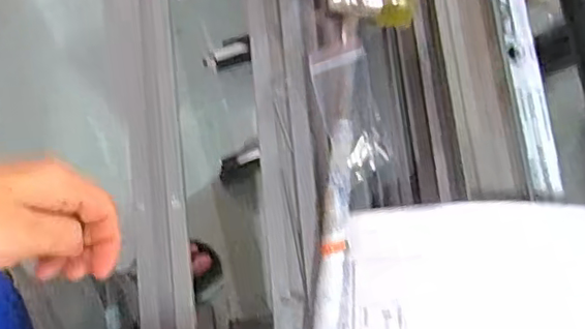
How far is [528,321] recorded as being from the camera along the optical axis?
380mm

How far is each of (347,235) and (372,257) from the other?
2.2cm

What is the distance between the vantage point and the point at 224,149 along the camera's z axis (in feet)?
4.77

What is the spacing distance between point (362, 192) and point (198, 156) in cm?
107.9

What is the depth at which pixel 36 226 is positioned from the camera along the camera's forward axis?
34.7 centimetres

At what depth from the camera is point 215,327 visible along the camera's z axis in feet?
4.09

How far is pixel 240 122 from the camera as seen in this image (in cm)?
143.6

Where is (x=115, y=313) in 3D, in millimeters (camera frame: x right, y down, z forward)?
(-309, 260, 1090)

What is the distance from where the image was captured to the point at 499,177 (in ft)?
1.42

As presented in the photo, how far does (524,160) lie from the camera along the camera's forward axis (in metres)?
0.43

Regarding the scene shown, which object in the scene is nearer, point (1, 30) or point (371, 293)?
point (371, 293)

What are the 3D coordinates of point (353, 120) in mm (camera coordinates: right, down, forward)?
(42, -30, 435)

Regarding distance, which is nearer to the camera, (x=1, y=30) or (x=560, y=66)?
(x=560, y=66)

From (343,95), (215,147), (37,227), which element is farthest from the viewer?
(215,147)

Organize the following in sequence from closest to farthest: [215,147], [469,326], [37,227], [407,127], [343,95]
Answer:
[37,227] < [469,326] < [343,95] < [407,127] < [215,147]

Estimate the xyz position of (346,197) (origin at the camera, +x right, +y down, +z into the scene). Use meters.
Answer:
(0.036, 0.022, 0.427)

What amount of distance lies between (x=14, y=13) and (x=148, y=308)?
50.77 inches

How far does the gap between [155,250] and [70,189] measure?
10.1 centimetres

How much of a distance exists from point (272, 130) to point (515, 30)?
0.18 metres

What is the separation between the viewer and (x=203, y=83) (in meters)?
1.44

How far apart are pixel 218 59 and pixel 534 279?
1.05 metres

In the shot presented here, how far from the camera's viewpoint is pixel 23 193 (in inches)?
13.50
